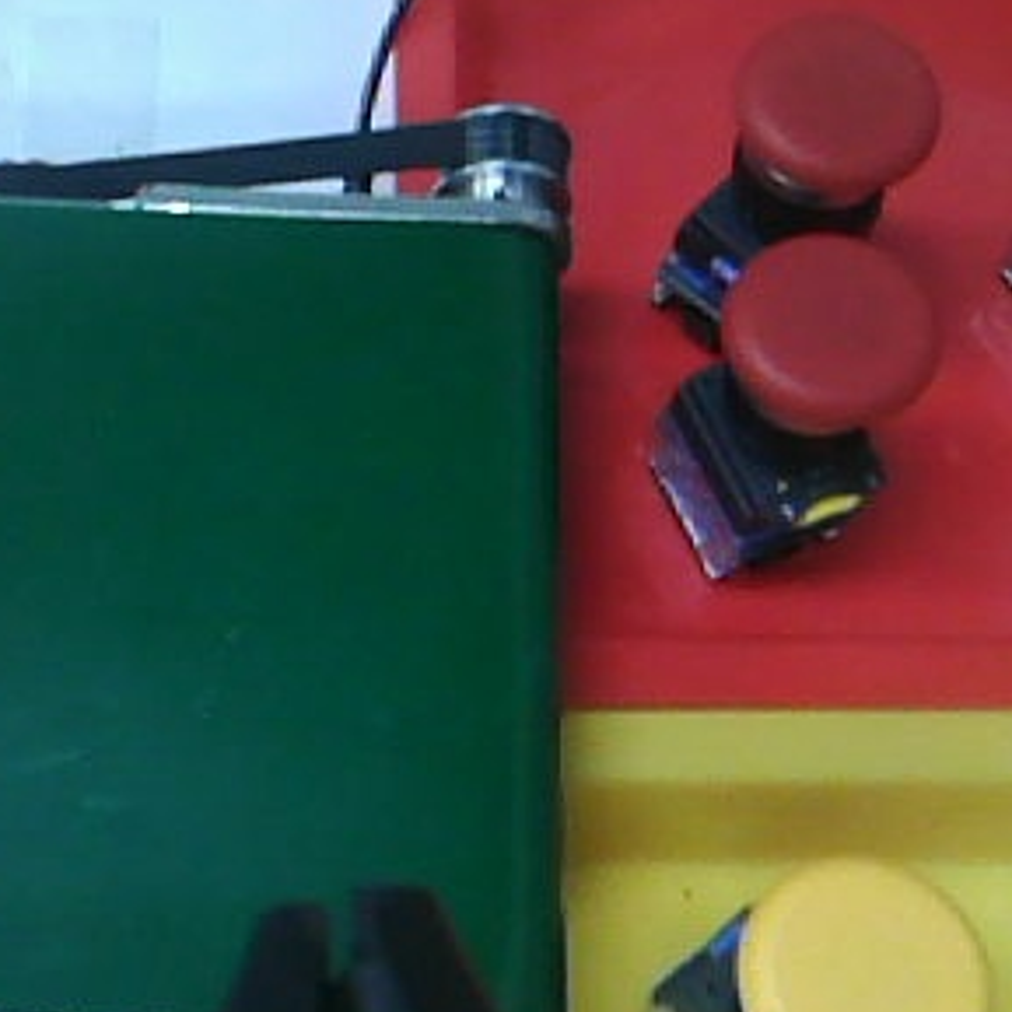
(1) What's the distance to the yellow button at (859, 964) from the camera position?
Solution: About 0.261 metres.
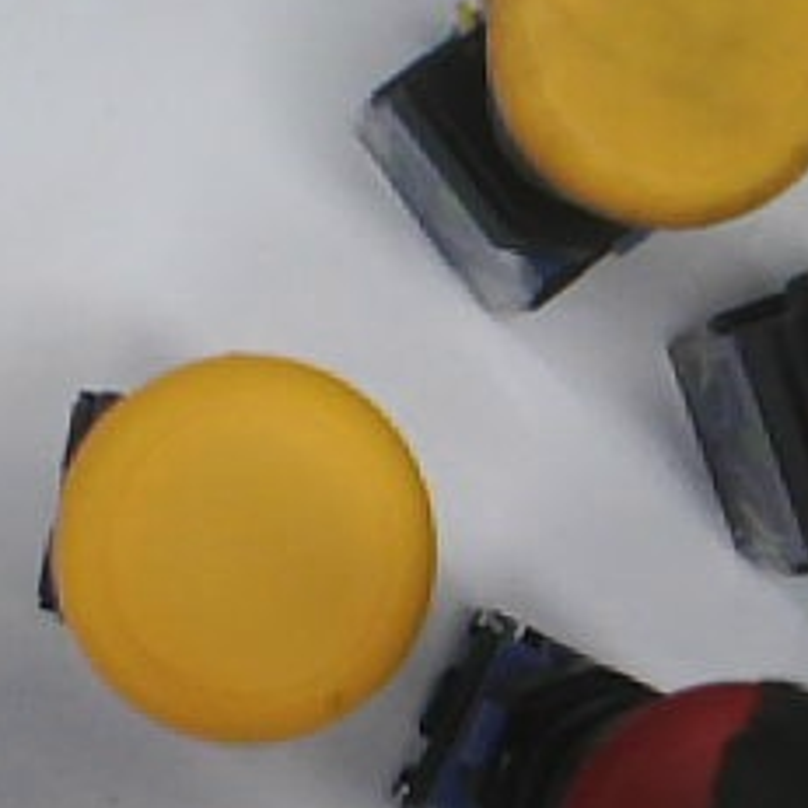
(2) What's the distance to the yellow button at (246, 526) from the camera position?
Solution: About 0.169 metres.
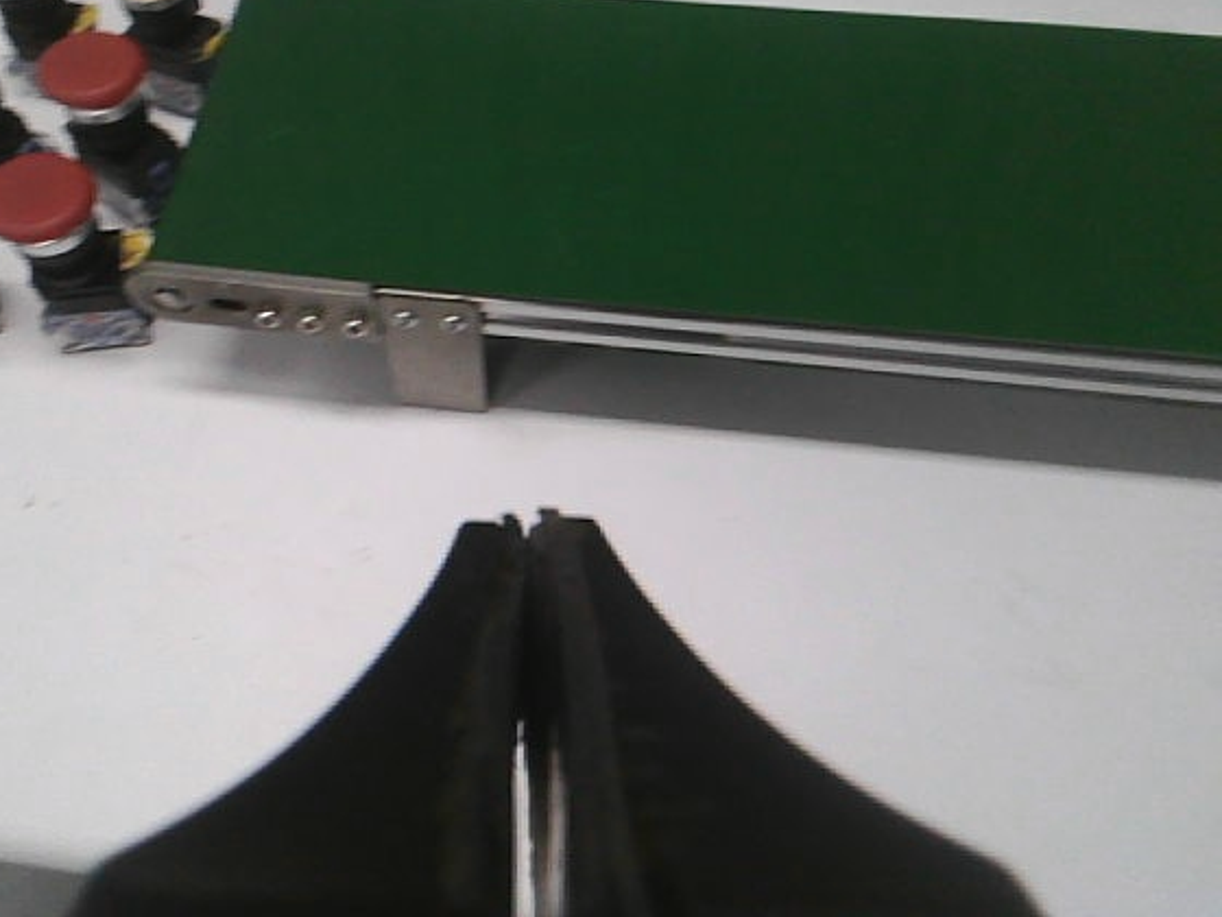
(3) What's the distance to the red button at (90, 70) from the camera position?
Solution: About 0.386 metres.
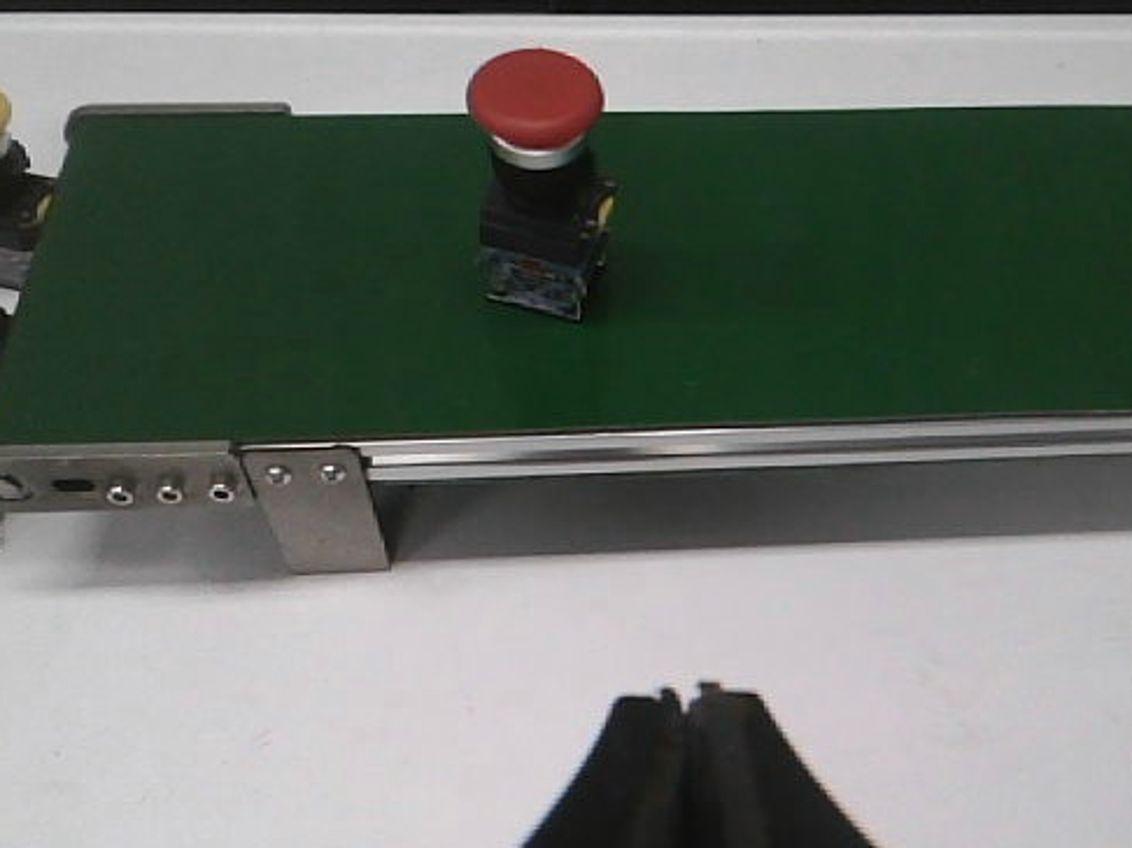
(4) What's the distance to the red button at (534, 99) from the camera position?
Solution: About 0.314 metres.
